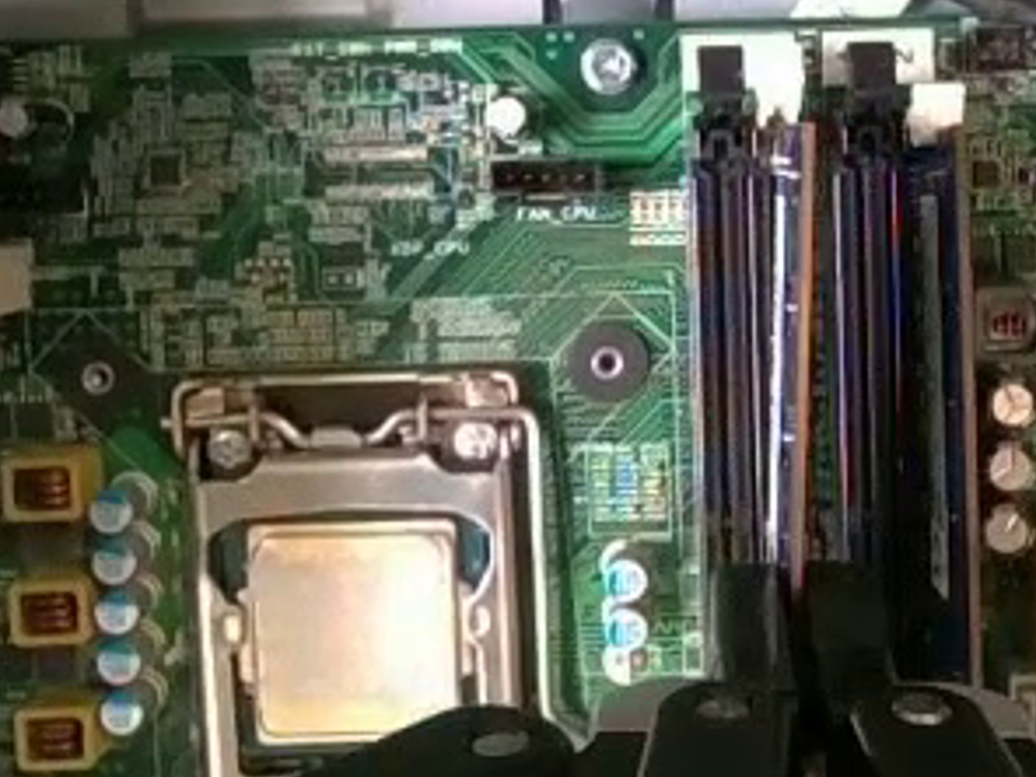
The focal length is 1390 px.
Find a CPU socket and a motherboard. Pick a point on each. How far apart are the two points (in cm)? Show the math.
CPU socket: at (372, 505), depth: about 20.1 cm
Motherboard: at (92, 432), depth: about 20.3 cm
Difference across the image: about 4.3 cm
Depth difference = 20.3 - 20.1 = 0.2 cm
Distance = sqrt(difference across the image^2 + depth difference^2) = sqrt(4.3^2 + 0.2^2) = 4.3 cm
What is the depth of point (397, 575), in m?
0.202
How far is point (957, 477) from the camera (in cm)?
18.6
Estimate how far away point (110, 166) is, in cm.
20.2
